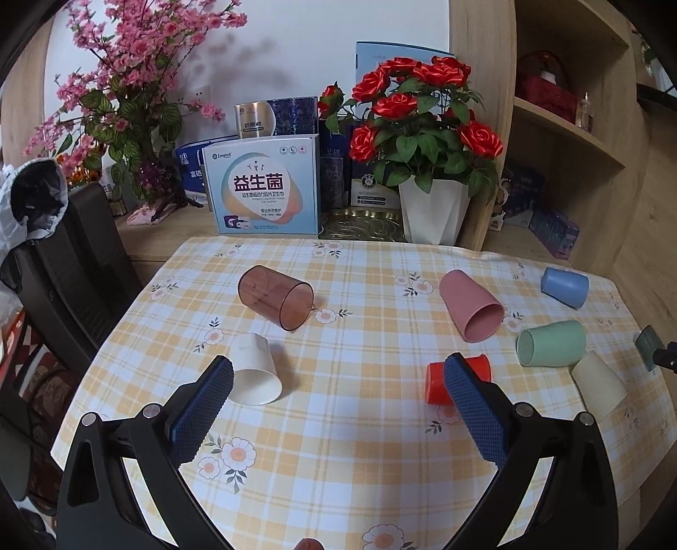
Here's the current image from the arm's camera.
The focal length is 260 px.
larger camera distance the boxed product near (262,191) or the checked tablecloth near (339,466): the boxed product
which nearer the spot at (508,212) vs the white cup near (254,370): the white cup near (254,370)
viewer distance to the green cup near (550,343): 0.26 meters
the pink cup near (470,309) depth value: 0.31 meters
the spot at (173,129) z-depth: 0.67 meters
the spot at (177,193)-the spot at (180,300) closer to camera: the spot at (180,300)
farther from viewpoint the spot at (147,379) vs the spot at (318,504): the spot at (147,379)
